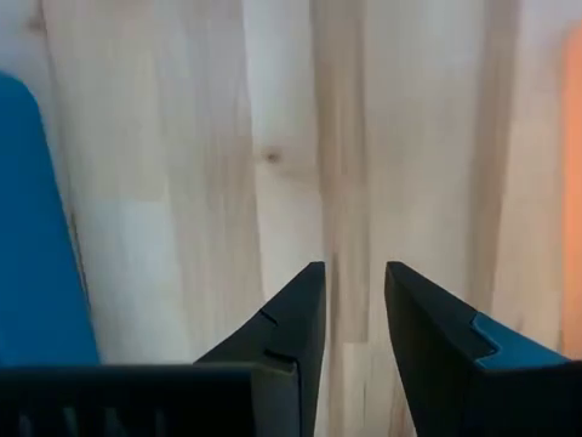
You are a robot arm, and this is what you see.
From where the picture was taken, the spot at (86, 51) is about 18.8cm away.
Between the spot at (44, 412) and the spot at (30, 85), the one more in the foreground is the spot at (44, 412).
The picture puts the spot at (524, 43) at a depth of 18.0cm.
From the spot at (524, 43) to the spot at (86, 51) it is 20.6cm.
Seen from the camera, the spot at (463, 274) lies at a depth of 21.5cm.
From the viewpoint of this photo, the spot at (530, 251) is 21.0cm away.
